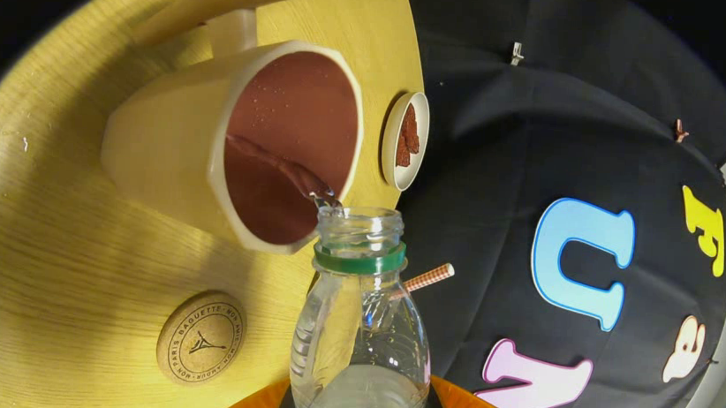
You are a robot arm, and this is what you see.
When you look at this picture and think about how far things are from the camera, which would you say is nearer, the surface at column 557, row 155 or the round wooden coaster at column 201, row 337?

the round wooden coaster at column 201, row 337

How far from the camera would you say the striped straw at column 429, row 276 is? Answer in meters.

0.270 metres

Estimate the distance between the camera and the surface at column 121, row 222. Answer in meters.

0.128 metres

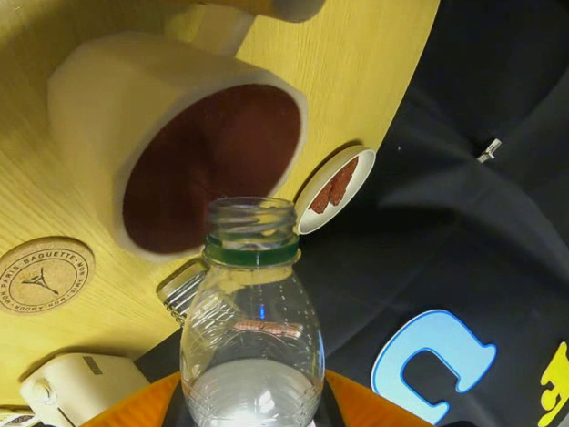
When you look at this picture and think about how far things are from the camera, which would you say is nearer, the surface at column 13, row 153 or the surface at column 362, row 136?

the surface at column 13, row 153

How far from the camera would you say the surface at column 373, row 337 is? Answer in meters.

0.576 metres

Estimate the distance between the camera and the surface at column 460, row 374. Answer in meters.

0.525 metres

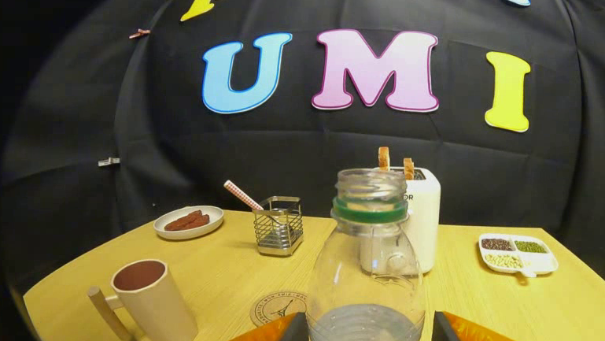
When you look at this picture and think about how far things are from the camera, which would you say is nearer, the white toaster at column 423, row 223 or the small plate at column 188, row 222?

the white toaster

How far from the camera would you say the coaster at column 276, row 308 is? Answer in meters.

0.280 metres

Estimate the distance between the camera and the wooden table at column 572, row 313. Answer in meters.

0.139 metres

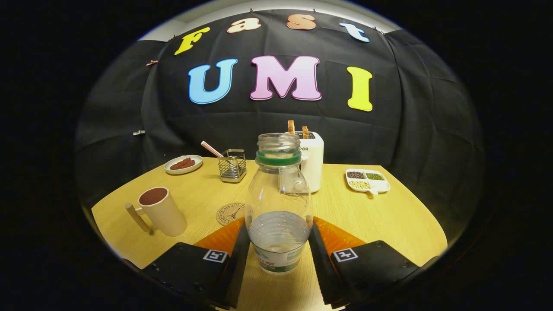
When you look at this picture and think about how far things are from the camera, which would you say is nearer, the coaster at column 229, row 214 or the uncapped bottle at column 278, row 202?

the uncapped bottle

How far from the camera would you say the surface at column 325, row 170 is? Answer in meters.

0.529 metres

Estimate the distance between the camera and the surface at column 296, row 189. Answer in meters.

0.096 metres

